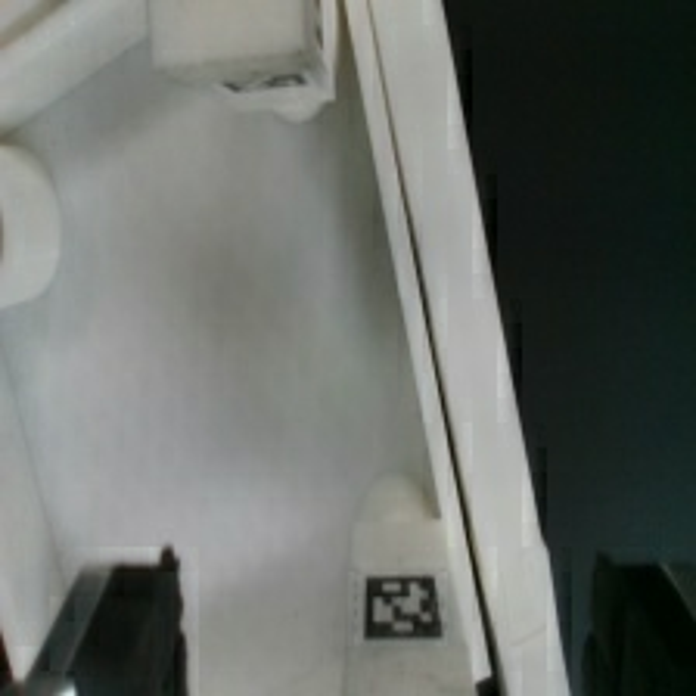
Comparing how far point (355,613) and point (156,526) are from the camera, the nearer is point (355,613).
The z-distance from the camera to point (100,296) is 19 cm.
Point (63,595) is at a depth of 20 cm.
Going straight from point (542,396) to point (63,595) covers 20 cm.
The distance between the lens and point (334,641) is 20 cm.
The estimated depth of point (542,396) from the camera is 18 cm.
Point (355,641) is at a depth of 12 cm.
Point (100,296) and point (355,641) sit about 13 cm from each other.
